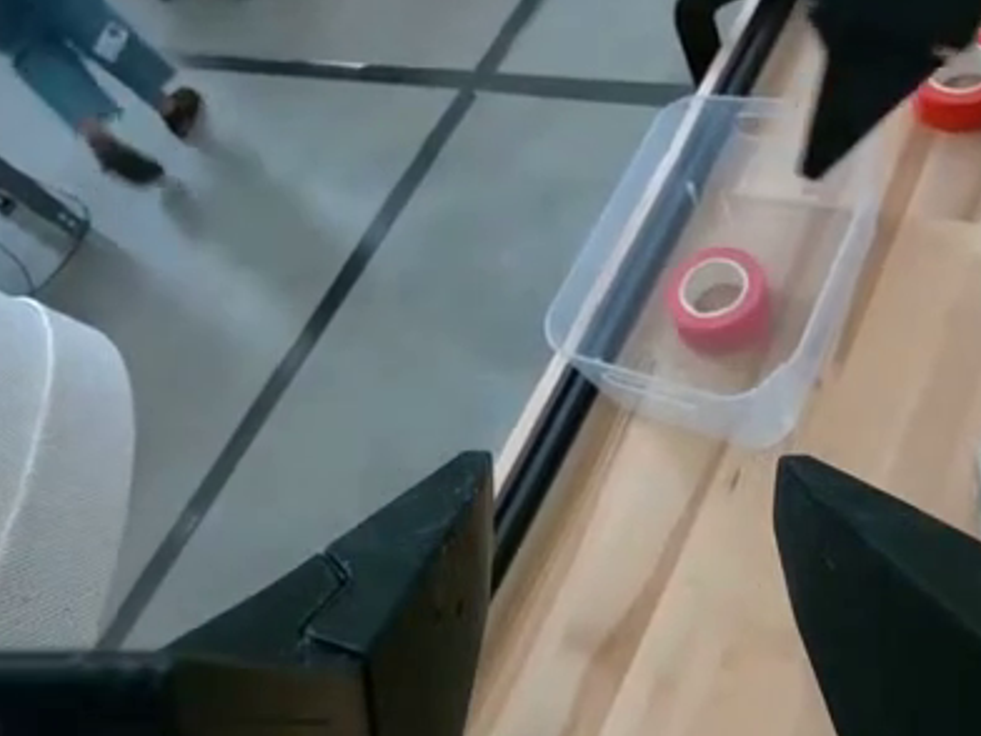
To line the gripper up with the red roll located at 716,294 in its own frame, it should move 8.5 centimeters to the right and 7.8 centimeters down.
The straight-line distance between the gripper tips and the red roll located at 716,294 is 41.7 centimeters.
